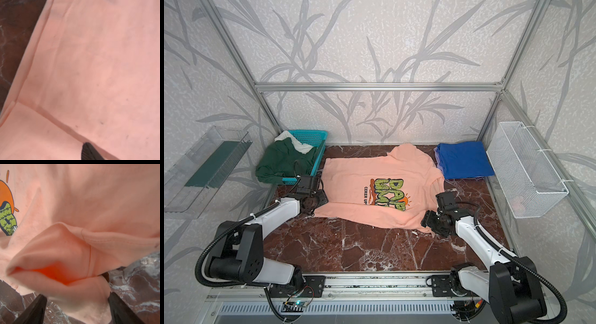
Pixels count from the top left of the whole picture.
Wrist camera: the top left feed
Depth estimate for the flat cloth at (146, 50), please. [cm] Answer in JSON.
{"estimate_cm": 18.3}
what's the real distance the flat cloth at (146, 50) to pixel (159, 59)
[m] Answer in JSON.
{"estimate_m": 0.017}
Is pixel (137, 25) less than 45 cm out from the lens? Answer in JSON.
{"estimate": true}
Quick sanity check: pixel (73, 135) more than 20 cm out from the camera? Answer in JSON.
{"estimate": false}
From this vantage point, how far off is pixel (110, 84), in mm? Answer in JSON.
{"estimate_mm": 167}
